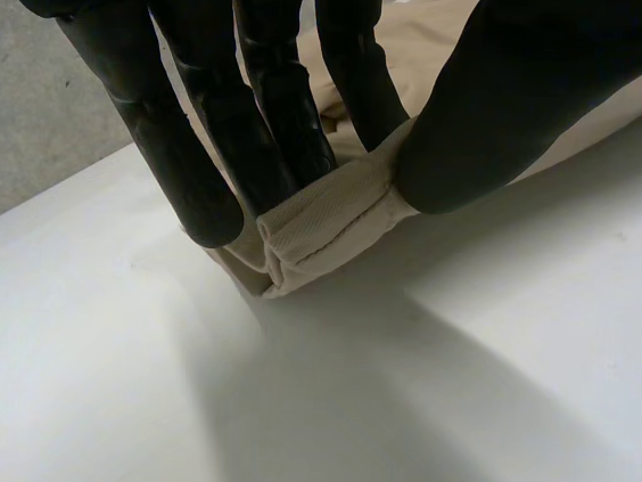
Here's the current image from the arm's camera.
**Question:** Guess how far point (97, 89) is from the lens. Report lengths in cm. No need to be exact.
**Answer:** 59 cm

